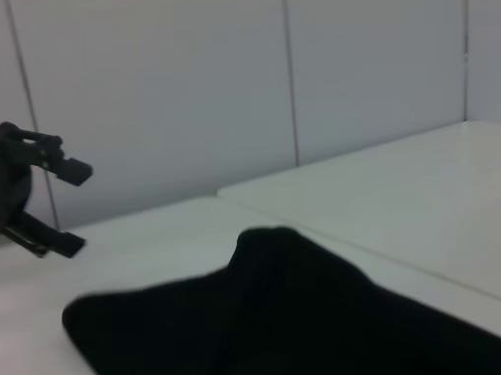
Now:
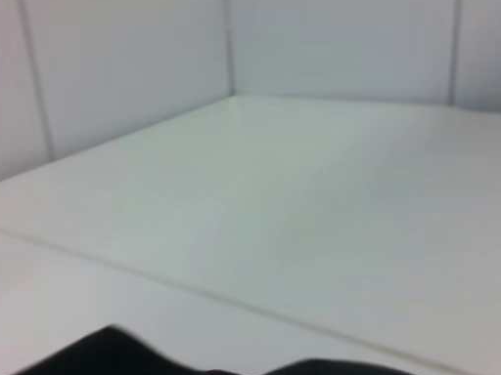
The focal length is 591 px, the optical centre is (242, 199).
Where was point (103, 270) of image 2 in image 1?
[343, 250]
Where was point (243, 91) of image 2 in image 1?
[475, 118]
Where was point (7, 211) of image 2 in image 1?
[264, 201]
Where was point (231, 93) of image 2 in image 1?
[463, 119]
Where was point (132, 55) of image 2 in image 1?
[374, 80]
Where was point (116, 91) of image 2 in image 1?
[357, 111]
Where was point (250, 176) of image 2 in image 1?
[477, 192]
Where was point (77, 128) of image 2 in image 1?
[320, 141]
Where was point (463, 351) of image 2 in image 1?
out of view
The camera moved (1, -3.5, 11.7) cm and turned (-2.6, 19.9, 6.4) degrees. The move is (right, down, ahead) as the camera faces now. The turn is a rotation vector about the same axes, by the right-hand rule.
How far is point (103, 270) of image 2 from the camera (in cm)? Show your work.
Match in image 1: (343, 250)
Lens distortion: small
Without the rotation = (343, 250) rotated by (2.6, -19.9, -6.4) degrees = (140, 223)
Shift in y = 223 - 270 = -47 px
Pixels from centre = 223 - 199 = 24 px
Depth = (focal length * move down - pixels from centre * move ahead) / shift = (591 * (-3.5) - 24 * 11.7) / (-47) = (-2068.5 - 280.8) / (-47) = -2349.3 / (-47) = 50.0 cm
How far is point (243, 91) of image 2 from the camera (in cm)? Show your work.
Match in image 1: (475, 118)
Lens distortion: small
Without the rotation = (475, 118) rotated by (2.6, -19.9, -6.4) degrees = (249, 84)
Shift in y = 84 - 91 = -7 px, too small to triangulate
Estimated depth: about 110.5 cm
